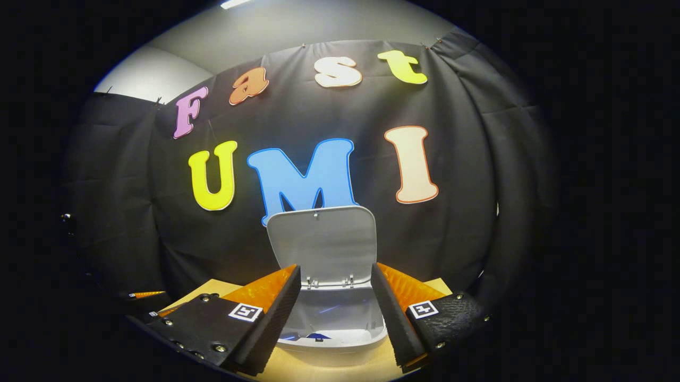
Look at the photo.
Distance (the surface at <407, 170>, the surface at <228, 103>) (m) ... 0.769
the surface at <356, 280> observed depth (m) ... 0.289
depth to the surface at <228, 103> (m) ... 0.503
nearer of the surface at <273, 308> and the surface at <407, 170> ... surface at <273, 308>
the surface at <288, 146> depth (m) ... 0.514
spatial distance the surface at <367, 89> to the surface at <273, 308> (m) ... 0.686
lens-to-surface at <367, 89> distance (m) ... 0.506
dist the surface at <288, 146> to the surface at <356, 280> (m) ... 0.469
